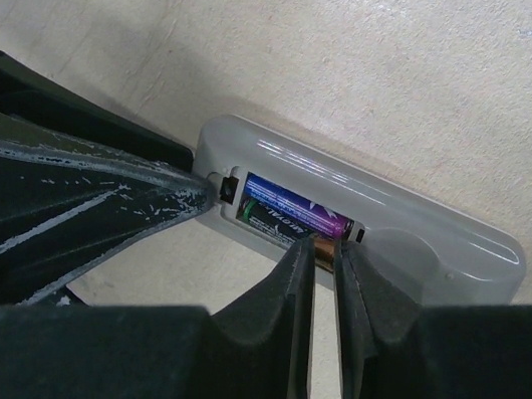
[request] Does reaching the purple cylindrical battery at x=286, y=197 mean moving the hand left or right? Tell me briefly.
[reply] Left.
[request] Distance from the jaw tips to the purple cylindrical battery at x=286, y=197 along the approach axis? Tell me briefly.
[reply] Around 0.8 inches forward.
